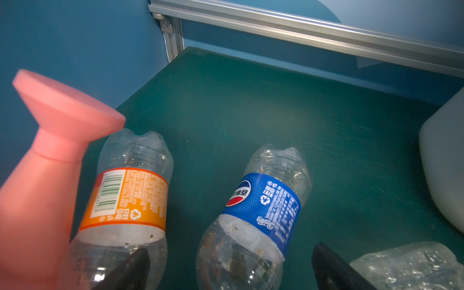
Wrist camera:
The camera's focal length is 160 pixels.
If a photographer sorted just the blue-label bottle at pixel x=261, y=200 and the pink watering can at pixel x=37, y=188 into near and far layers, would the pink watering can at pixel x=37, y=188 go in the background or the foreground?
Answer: The foreground
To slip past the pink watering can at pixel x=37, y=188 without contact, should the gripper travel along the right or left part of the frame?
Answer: Right
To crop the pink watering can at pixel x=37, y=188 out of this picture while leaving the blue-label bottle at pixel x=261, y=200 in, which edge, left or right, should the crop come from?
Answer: Left
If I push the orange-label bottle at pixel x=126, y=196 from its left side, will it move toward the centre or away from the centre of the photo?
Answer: Toward the centre
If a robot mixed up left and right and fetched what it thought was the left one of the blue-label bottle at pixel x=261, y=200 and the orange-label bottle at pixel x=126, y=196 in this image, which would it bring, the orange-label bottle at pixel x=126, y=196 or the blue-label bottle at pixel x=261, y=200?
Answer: The blue-label bottle
